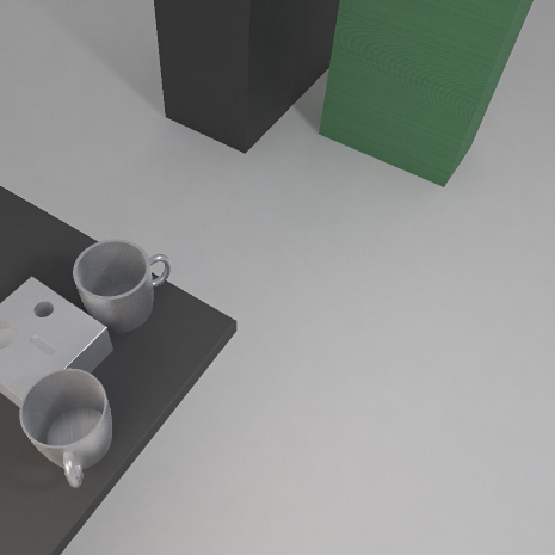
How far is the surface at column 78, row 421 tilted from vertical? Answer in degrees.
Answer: 90 deg.
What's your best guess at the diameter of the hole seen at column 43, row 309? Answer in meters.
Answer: 0.025 m.
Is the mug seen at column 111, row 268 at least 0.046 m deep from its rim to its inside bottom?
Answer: Yes.
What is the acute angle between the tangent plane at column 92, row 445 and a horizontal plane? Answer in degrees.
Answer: 87 deg.
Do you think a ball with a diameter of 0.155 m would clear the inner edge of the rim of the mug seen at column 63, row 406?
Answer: No.
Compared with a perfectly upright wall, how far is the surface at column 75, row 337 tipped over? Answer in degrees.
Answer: 90 deg.
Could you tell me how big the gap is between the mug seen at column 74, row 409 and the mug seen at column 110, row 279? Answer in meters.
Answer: 0.099 m.
